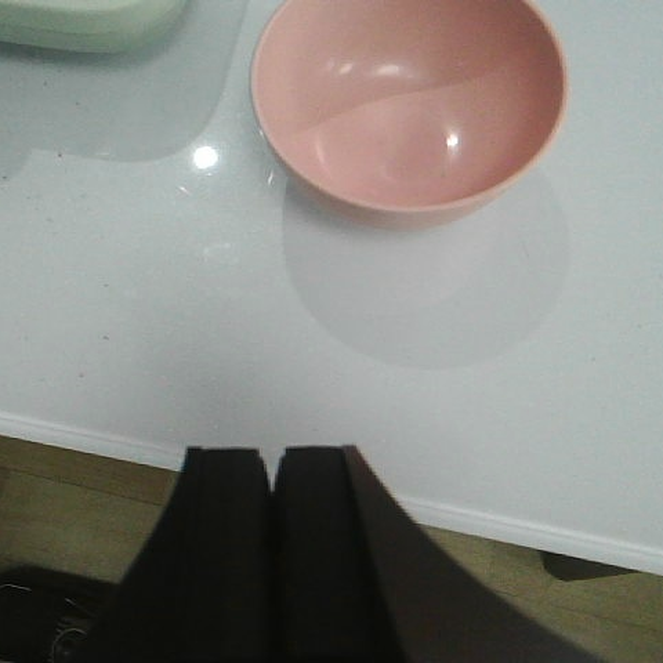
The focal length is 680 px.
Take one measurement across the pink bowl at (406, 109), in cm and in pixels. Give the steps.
Real span ≈ 12.6 cm
Edge pixels: (256, 112), (562, 112)
Apparent span = 562 - 256 = 306 px
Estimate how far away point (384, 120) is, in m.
0.34
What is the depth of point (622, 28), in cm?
36.9
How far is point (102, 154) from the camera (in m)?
0.36
